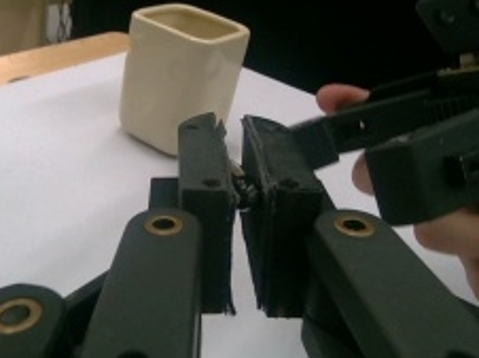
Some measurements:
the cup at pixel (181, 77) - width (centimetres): 9.4
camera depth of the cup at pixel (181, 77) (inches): 13.9
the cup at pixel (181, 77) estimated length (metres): 0.132
